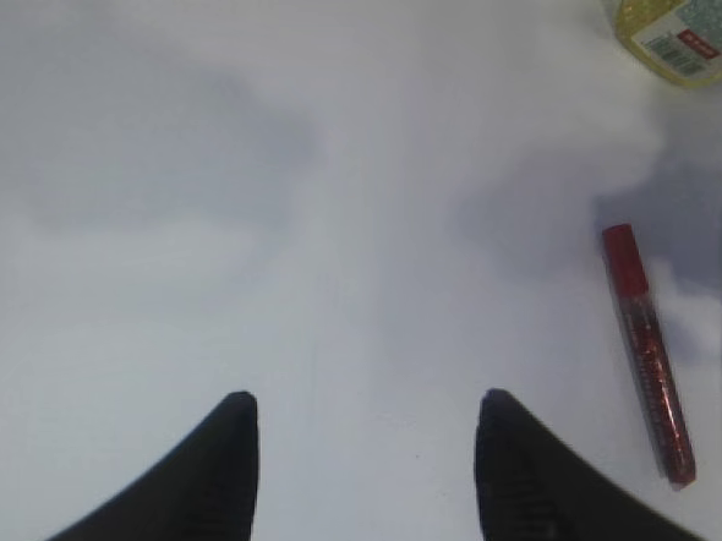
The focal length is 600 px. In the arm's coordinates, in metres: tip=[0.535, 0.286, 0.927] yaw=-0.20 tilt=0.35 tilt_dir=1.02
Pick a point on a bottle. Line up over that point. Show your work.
Bottle: at (682, 36)
Where the gripper would land: (320, 328)
Gap right in the image ≈ 0.149 m
Gap up in the image ≈ 0.128 m
Image right, in the arm's axes = (cos(yaw), sin(yaw)) = (cos(-0.20), sin(-0.20)) = (0.980, -0.199)
Image up, in the arm's axes = (-sin(yaw), cos(yaw)) = (0.199, 0.980)
Move = gap right * image right + gap up * image up = 0.149 * (0.980, -0.199) + 0.128 * (0.199, 0.980) = (0.171, 0.096) m
Target = tip + move = (0.535, 0.286) + (0.171, 0.096) = (0.706, 0.382) m
Distance to move = sqrt(0.171^2 + 0.096^2) = 0.196 m
Lined up already (within 0.02 m)? 0.196 >= 0.02, so no
